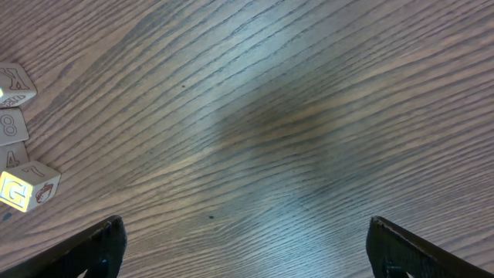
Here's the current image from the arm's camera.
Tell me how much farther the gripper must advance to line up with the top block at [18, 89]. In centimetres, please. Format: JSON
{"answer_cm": 13.3}
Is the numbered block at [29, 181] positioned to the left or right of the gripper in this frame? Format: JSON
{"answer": "left"}
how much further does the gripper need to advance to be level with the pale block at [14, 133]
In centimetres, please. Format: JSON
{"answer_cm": 13.1}
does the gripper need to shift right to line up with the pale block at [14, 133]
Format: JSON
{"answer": false}
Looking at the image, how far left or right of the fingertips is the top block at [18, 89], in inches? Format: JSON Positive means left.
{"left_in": 7.5}
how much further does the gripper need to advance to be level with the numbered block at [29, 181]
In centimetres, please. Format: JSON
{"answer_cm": 10.7}
